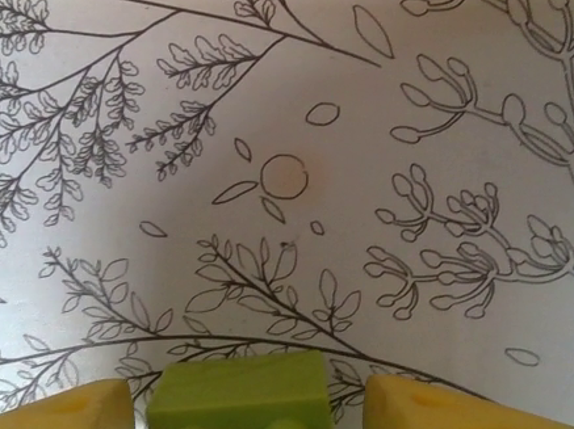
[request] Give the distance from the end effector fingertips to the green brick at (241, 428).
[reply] 10 millimeters
